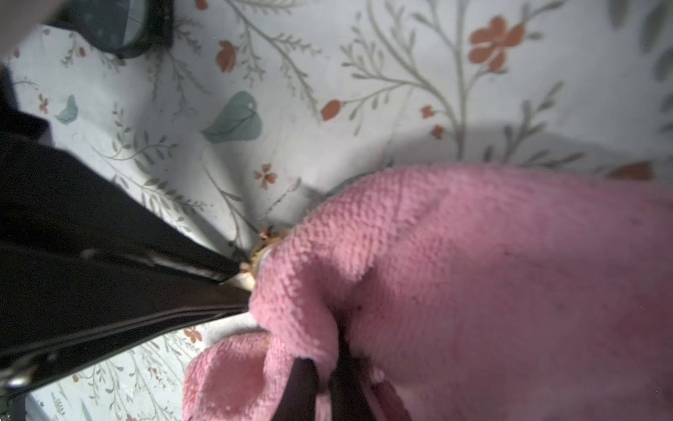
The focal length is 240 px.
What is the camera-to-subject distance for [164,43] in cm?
11.2

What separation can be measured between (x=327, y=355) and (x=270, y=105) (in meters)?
0.088

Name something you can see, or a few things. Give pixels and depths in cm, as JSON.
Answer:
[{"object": "pink cloth", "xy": [473, 273], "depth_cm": 7.4}, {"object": "black watch", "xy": [120, 29], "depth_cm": 10.5}]

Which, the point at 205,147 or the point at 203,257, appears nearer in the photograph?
the point at 203,257

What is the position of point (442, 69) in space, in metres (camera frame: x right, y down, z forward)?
(0.036, -0.040, 0.073)

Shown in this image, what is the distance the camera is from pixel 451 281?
0.076 meters

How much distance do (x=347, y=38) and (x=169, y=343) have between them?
183 mm

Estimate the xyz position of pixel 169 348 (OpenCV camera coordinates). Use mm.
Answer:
(-98, 83, 148)

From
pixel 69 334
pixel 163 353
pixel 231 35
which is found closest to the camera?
pixel 69 334

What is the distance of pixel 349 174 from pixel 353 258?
3.0 cm

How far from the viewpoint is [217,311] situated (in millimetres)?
91

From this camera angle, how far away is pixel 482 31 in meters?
0.068

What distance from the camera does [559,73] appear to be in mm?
64

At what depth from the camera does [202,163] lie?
115 mm

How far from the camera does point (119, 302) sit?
62 mm

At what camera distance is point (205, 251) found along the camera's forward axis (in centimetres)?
8.7

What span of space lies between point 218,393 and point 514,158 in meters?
0.150

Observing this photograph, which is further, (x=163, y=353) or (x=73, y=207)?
(x=163, y=353)
